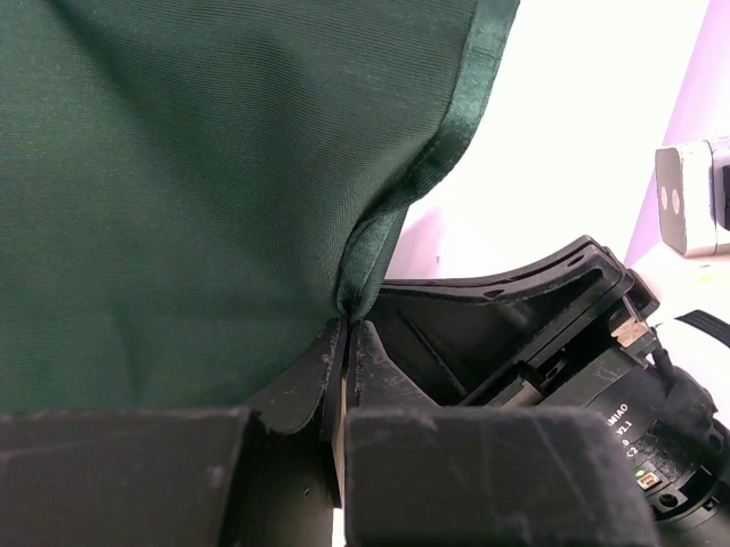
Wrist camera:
does the camera sit more than 9 centimetres from point (551,320)
[A] No
[B] Yes
[B]
What is the true 3D distance from point (655,414) to point (104,199)?
[A] 2.7 centimetres
[B] 10.1 centimetres
[C] 19.8 centimetres
[D] 5.2 centimetres
[C]
What depth would a depth sensor at the camera report for point (104,199)?
[A] 12.2 centimetres
[B] 23.3 centimetres
[C] 6.3 centimetres
[A]
Tell me the distance from the camera to point (655,414).
[A] 30.2 centimetres
[B] 16.4 centimetres
[C] 55.6 centimetres
[B]
which is deeper point (295,421) or point (160,48)
[A] point (295,421)
[B] point (160,48)
[B]
